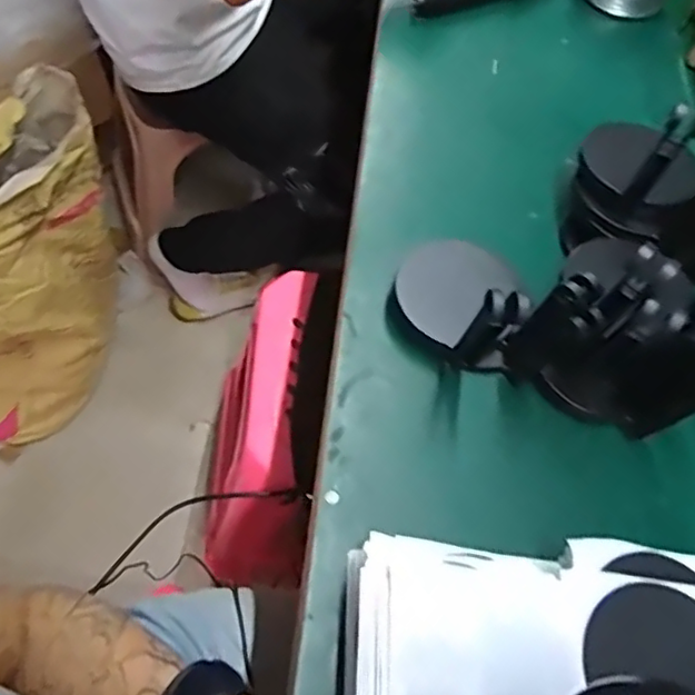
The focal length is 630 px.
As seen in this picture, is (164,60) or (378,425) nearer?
(378,425)

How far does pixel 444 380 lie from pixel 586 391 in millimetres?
103

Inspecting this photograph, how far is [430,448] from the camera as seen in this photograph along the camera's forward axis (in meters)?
0.503

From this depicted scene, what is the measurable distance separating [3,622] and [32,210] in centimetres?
61.0

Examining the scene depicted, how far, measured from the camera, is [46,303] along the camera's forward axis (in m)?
0.919

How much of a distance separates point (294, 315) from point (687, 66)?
54.3 cm

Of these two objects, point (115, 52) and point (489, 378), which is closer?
point (489, 378)

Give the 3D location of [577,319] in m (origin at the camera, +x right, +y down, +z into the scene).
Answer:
(0.147, -0.021, 0.431)

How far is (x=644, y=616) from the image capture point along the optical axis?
401 mm

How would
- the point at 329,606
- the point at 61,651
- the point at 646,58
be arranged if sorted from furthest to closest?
the point at 646,58 → the point at 329,606 → the point at 61,651

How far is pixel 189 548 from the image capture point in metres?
1.101

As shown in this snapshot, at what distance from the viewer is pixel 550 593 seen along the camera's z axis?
1.349 feet

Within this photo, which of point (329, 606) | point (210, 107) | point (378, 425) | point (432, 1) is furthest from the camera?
point (210, 107)

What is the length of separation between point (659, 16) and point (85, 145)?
0.750m

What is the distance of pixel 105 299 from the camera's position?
1098 millimetres

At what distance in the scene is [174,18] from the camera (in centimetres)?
75.7

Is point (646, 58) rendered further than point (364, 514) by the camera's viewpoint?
Yes

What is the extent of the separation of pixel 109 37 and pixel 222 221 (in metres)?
0.386

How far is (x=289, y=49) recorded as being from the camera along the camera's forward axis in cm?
85.0

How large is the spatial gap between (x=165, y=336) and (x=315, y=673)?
930mm

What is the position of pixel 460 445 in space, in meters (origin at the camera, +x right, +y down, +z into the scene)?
(0.083, 0.071, 0.509)

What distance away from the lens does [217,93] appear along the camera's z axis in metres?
0.867

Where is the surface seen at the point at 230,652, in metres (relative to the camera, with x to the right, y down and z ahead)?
(-0.105, 0.260, 0.573)
